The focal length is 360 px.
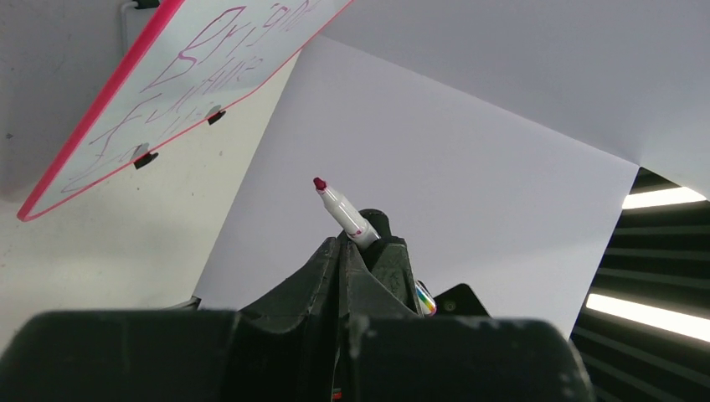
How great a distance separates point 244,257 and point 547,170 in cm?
79.4

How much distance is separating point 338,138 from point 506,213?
1.519 feet

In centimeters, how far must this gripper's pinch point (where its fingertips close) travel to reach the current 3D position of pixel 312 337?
7.5

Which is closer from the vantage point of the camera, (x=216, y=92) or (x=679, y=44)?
(x=216, y=92)

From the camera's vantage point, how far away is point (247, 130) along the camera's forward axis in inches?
29.83

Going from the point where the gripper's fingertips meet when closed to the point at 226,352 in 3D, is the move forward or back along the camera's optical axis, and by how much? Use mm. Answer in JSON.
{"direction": "back", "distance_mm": 111}

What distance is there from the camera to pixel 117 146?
305mm

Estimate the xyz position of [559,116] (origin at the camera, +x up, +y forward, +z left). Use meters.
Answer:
(0.214, 0.867, -0.499)

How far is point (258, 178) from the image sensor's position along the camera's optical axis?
900mm

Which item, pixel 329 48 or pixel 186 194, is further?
pixel 329 48

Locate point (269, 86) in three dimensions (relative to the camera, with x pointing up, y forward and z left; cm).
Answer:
(25.6, 77.9, 18.1)

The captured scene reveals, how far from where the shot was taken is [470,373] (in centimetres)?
3.0

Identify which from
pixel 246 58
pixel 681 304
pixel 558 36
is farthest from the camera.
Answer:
pixel 681 304

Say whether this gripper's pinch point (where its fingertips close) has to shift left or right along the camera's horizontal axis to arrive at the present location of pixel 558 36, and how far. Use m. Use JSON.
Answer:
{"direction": "right", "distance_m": 0.372}

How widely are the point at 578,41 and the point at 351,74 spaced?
51.1 centimetres

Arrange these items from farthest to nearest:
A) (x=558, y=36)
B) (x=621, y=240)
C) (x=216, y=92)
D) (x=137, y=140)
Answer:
(x=621, y=240), (x=558, y=36), (x=216, y=92), (x=137, y=140)

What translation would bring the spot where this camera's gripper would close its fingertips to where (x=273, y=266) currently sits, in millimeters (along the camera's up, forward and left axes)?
(-131, 728, 188)

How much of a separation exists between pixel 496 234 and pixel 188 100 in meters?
0.783

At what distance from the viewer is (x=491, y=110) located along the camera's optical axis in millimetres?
941

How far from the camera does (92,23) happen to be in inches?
12.30

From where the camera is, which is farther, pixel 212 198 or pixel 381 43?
pixel 381 43

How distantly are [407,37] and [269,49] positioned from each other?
1.674ft

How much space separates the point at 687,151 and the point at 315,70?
0.880 meters

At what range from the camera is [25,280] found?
352 mm

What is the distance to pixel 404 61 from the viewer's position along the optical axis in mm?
917

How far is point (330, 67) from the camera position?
3.095 feet

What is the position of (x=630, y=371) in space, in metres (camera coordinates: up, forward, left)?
(-0.980, 2.115, -1.643)
